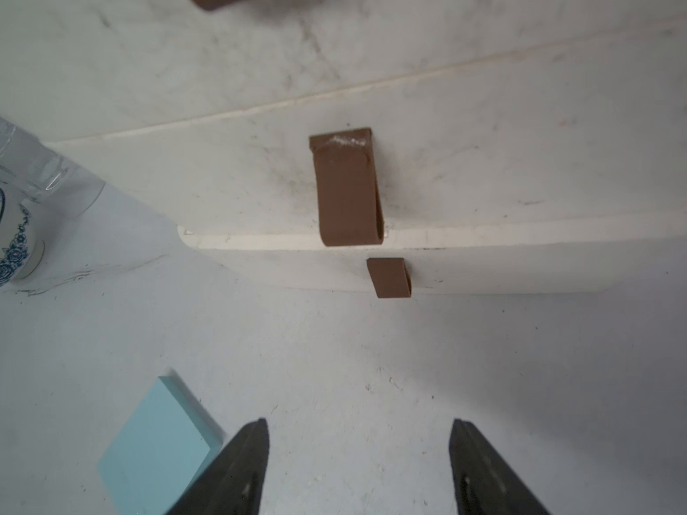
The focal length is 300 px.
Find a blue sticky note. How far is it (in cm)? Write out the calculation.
Position in the image: (166, 444)
Endpoints: (113, 500), (195, 408)
Apparent size = sqrt((195 - 113)**2 + (500 - 408)**2) = 123 px
Actual size ~ 8.8 cm
Depth = focal length * actual size / apparent size = 300 * 8.8 / 123 = 21.5 cm
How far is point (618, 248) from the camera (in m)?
0.123
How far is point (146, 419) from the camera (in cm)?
23.8
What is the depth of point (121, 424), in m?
0.247
